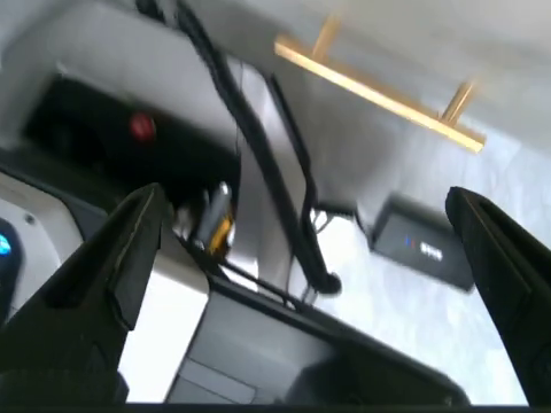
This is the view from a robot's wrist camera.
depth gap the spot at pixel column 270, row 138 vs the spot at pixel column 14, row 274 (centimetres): 16.0
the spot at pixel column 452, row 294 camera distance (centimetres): 78.2
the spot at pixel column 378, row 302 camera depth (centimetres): 82.1
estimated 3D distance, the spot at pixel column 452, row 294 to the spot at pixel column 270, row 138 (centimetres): 55.9
